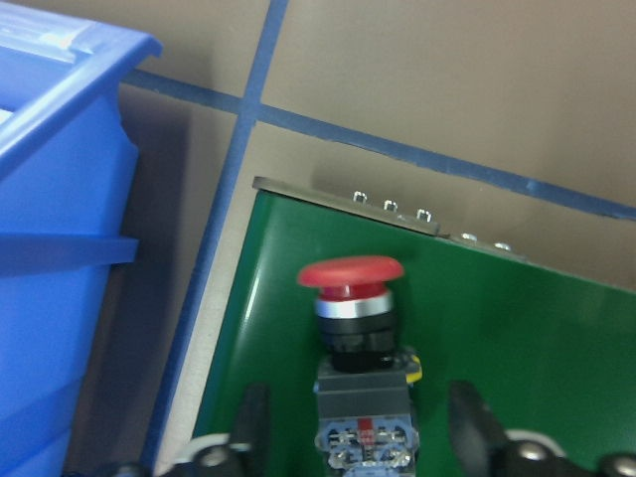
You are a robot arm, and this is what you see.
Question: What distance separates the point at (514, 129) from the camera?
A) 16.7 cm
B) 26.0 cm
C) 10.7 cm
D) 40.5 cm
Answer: B

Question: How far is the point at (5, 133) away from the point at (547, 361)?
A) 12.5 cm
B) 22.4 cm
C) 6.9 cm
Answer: B

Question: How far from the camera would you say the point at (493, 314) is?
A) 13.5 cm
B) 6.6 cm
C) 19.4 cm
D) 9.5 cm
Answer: C

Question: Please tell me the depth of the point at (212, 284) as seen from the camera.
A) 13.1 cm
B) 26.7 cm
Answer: B

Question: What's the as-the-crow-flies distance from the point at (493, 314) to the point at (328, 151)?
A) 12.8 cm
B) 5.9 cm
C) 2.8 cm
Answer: A

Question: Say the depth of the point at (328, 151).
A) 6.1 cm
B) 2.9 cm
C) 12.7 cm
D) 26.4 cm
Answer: D

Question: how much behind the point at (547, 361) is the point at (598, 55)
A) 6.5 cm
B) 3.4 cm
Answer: A

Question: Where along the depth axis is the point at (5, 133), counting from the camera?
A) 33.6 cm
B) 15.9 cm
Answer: B

